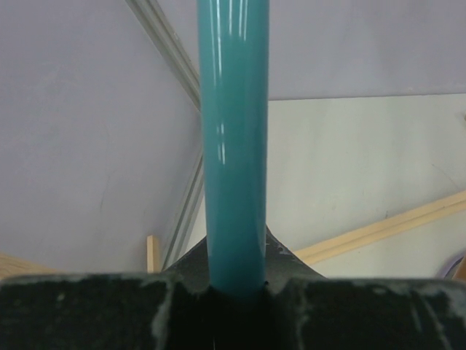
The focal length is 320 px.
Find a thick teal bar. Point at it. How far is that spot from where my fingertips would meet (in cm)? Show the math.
Where the fingertips would meet: at (241, 215), depth ~ 14.9 cm
Thick teal bar: at (232, 25), depth ~ 5.3 cm
Forward = object depth - fingertip depth = 5.3 - 14.9 = -9.6 cm
Right of the fingertips ~ 0.0 cm
Down from the fingertips ~ -4.4 cm
Total distance = sqrt(forward**2 + right**2 + down**2) = sqrt((-9.6)**2 + 0.0**2 + (-4.4)**2) = 10.6 cm
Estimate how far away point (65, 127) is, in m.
0.427
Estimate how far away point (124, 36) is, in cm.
50.7
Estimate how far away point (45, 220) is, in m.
0.410
